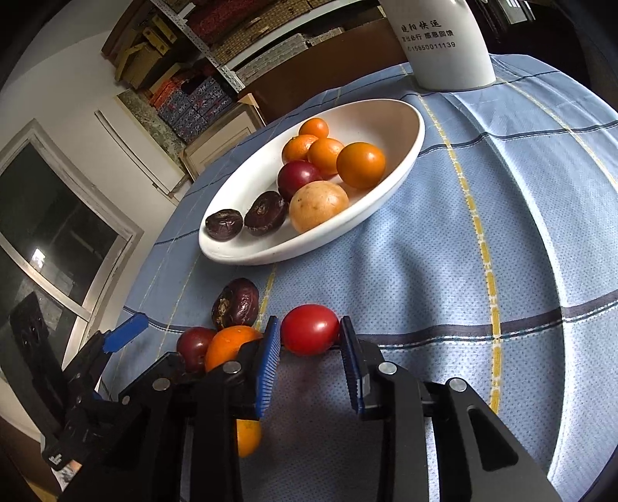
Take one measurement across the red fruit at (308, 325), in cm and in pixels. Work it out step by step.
Real size ~ 2.7 cm
Endpoints: (308, 304), (310, 355)
Apparent size = sqrt((310 - 308)**2 + (355 - 304)**2) = 51 px
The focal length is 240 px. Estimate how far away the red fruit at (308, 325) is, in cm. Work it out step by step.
Depth = focal length * real size / apparent size = 240 * 2.7 / 51 = 12.7 cm
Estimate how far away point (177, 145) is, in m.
1.305
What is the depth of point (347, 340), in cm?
9.8
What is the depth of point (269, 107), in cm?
102.2
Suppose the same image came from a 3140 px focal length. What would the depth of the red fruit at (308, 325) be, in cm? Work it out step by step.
Depth = focal length * real size / apparent size = 3140 * 2.7 / 51 = 166.2 cm
